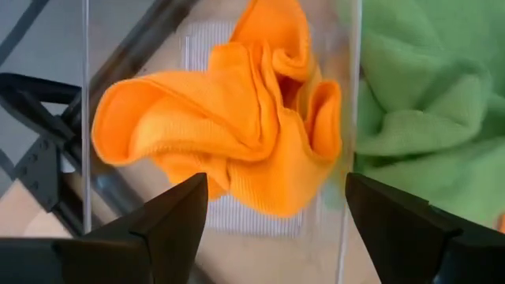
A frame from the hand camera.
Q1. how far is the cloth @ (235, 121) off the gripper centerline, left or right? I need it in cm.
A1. 2.2 centimeters left.

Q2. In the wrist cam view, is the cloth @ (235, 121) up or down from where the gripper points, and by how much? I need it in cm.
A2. 1.5 centimeters up.

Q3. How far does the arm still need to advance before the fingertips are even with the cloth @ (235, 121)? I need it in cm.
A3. 5.6 centimeters.

